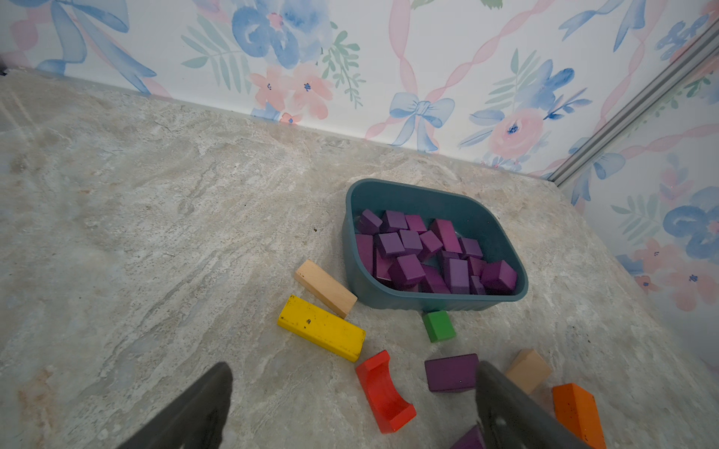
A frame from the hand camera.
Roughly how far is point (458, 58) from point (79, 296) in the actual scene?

about 61.0 centimetres

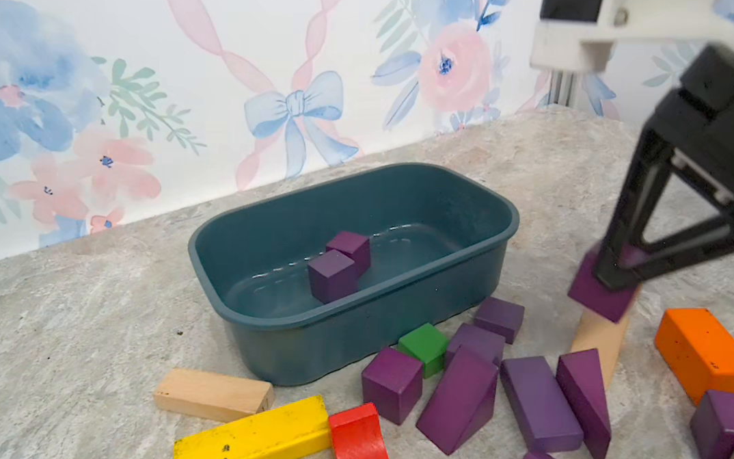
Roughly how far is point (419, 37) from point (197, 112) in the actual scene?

about 32.8 centimetres

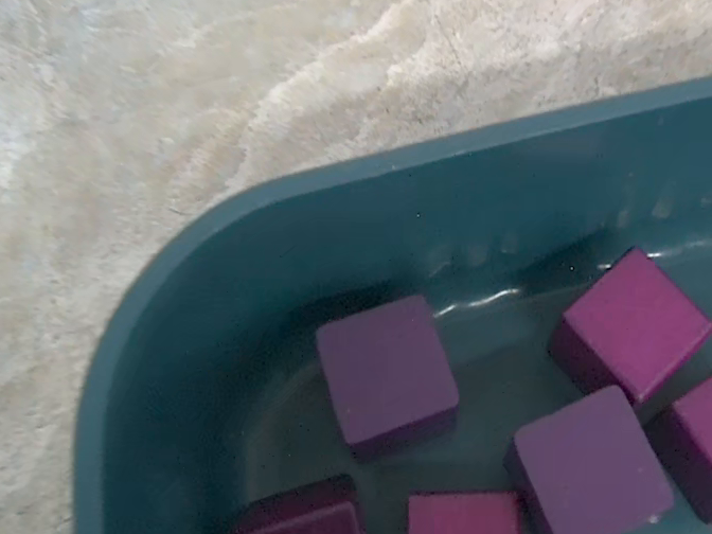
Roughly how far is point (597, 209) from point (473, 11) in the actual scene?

about 10.1 centimetres

